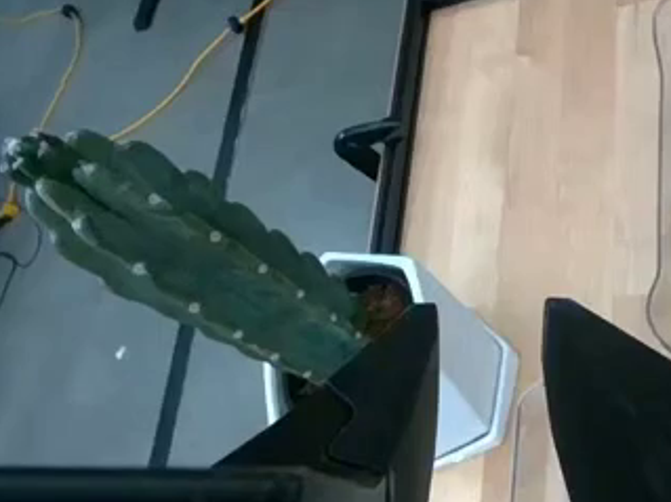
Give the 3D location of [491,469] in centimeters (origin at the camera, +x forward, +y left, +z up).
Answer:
(50.2, -11.6, -16.2)

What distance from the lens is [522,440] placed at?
494 mm

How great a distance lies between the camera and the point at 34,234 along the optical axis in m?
2.862

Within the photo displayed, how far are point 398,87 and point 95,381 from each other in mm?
1905

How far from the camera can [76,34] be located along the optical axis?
332.6cm

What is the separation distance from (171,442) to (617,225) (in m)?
1.723

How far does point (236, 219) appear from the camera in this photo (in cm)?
34.0

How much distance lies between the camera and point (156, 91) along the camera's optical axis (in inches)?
106.84

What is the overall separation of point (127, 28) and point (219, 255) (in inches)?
119.05

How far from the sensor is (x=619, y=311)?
0.479m

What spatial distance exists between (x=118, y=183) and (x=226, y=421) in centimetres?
169.1

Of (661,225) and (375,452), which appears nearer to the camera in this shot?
(375,452)

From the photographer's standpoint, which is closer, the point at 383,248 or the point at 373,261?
the point at 373,261

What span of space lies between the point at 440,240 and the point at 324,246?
4.242 feet

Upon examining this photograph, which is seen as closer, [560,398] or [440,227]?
[560,398]

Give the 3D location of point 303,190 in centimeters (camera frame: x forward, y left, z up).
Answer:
(202.9, 8.6, 18.1)

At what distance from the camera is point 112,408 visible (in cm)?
219.9

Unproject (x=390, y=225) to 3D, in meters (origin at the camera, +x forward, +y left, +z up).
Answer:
(0.628, -0.052, 0.024)

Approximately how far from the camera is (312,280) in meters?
0.382

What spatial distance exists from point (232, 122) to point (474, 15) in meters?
1.768

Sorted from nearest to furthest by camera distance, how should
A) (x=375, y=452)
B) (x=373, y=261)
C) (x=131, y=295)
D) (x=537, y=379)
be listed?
(x=375, y=452), (x=131, y=295), (x=373, y=261), (x=537, y=379)

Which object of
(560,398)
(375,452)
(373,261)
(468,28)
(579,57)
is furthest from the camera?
(468,28)

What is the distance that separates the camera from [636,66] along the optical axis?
0.533m
